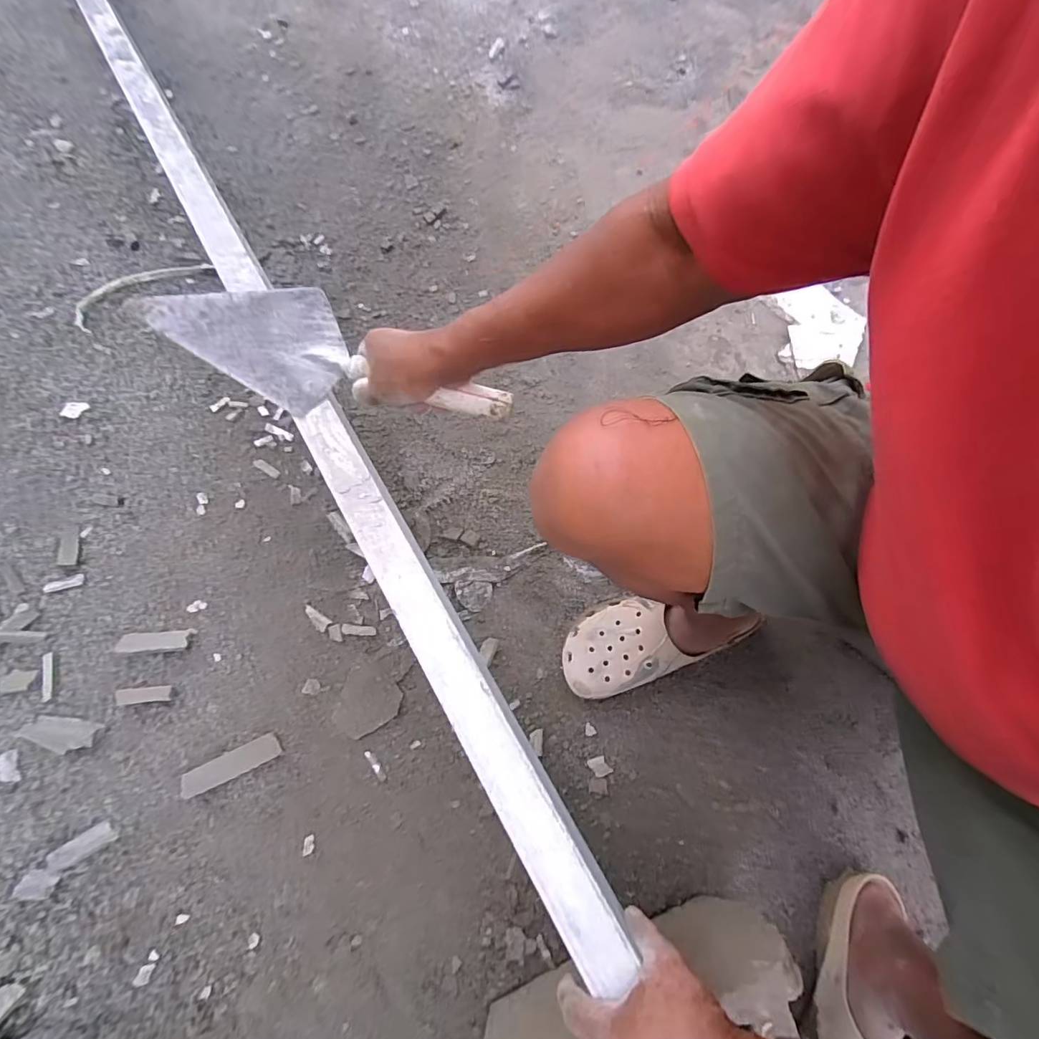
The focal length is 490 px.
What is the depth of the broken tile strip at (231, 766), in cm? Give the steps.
Edge pixels: (179, 791), (279, 742)
Actual size ≈ 13.5 cm
Size in the image = √((279 − 179)² + (791 − 742)²) = 111 px
Depth = focal length × actual size ÷ size in the image = 490 × 13.5 ÷ 111 = 59.6 cm
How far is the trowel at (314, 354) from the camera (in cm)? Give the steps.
Edge pixels: (135, 301), (511, 408)
Actual size ≈ 40.9 cm
Size in the image = √((511 − 135)² + (408 − 301)²) = 391 px
Depth = focal length × actual size ÷ size in the image = 490 × 40.9 ÷ 391 = 51.3 cm
